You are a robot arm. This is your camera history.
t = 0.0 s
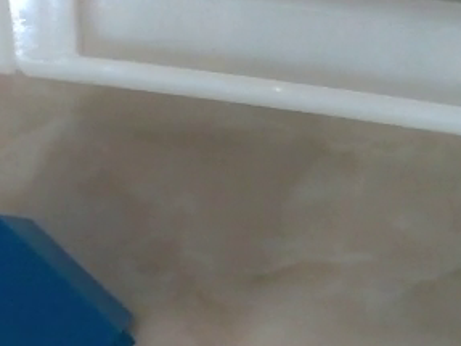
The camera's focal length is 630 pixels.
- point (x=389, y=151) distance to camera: 17 centimeters
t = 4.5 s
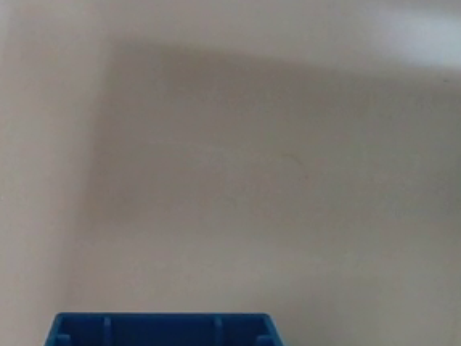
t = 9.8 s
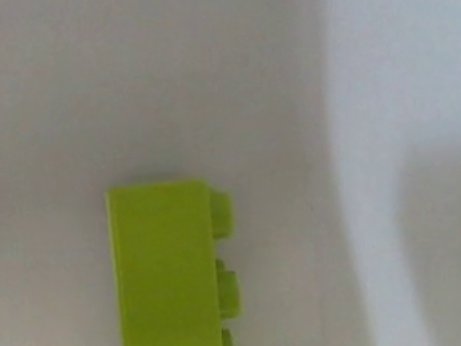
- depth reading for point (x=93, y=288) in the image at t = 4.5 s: 16 centimeters
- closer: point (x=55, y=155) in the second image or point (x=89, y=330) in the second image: Point (x=89, y=330) in the second image
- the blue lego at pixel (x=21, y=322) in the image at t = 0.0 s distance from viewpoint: 13 centimeters
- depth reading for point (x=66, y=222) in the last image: 15 centimeters
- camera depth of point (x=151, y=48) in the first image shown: 13 centimeters
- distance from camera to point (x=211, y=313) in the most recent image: 12 centimeters
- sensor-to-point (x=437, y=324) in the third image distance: 16 centimeters
